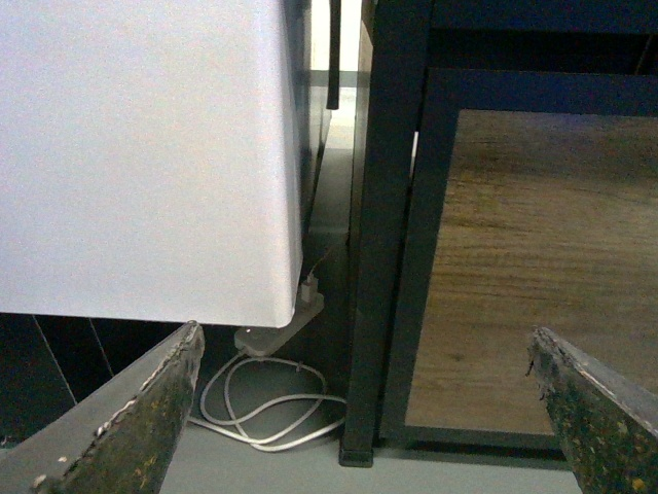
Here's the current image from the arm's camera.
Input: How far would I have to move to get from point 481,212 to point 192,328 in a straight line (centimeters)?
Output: Around 35.1 cm
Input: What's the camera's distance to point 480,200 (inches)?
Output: Around 15.1 in
